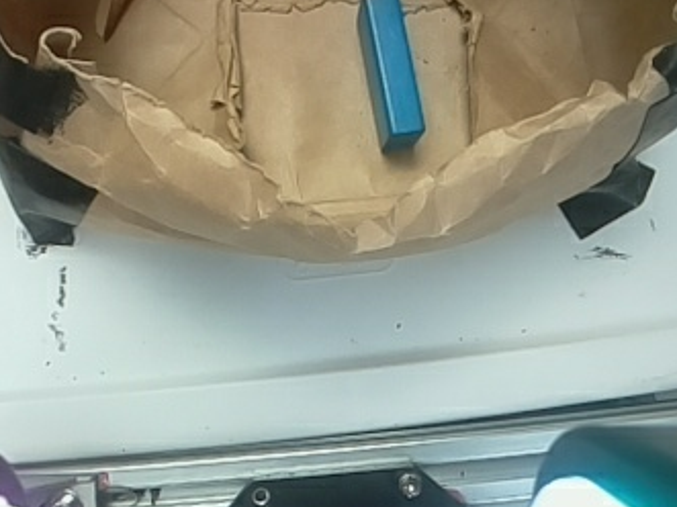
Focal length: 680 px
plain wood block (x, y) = plain wood block not visible
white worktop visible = yes
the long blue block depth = 28.0 cm
